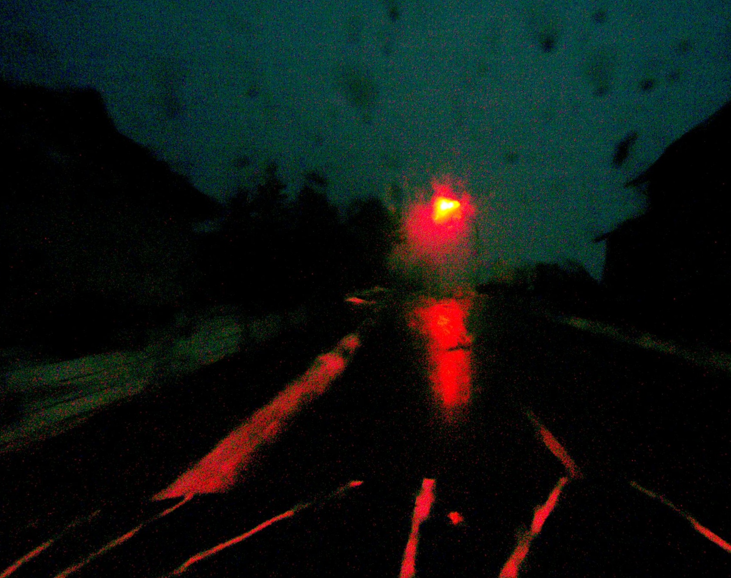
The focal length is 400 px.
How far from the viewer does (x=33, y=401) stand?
5705 mm

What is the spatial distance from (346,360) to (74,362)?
5.15 metres

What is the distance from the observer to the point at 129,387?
5.95m

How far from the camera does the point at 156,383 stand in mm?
5727

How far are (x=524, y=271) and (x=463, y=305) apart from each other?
58.6 feet

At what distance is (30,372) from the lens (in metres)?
8.00

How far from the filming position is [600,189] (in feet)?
4.78

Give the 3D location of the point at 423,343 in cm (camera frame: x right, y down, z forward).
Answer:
(146, 134, 969)

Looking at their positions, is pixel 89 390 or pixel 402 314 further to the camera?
pixel 402 314

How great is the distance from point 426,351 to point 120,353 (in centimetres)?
648

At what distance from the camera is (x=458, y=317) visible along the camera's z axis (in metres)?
14.7

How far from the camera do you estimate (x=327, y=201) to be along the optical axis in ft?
161

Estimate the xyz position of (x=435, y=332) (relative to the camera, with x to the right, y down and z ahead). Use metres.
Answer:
(2.03, 1.26, 11.20)

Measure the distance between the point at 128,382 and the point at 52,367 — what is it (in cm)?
339

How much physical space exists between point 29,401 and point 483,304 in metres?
18.3

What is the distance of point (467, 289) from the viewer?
36.1 meters

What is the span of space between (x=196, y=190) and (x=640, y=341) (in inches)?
788

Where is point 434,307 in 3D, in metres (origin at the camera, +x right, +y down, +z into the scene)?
(3.60, 0.95, 20.05)

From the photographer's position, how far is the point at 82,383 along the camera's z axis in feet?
21.3
